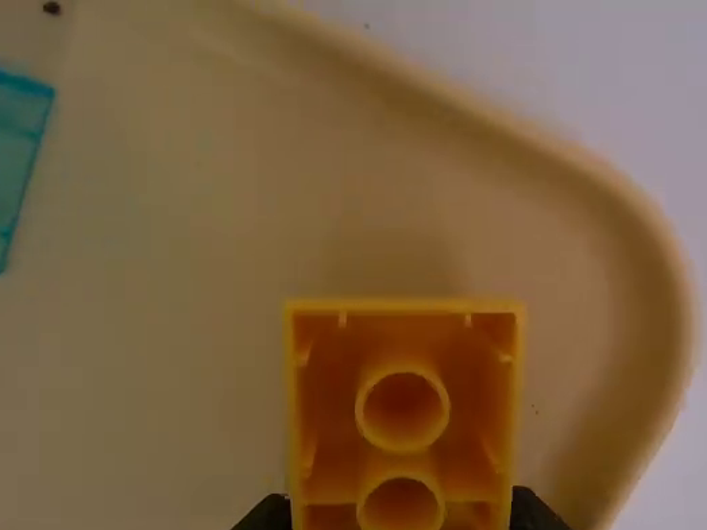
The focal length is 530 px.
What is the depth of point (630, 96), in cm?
8.7
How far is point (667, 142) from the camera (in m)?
0.089
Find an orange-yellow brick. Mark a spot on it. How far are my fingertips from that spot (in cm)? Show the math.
Where the fingertips would meet: pixel (398, 519), depth ~ 9.5 cm
Orange-yellow brick: pixel (306, 445), depth ~ 8.1 cm
Ahead = object depth - fingertip depth = 8.1 - 9.5 = -1.4 cm
Right of the fingertips ~ -1.4 cm
Down from the fingertips ~ -1.7 cm
Total distance = sqrt(ahead**2 + right**2 + down**2) = sqrt((-1.4)**2 + (-1.4)**2 + (-1.7)**2) = 2.6 cm
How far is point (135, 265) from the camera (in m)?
0.090
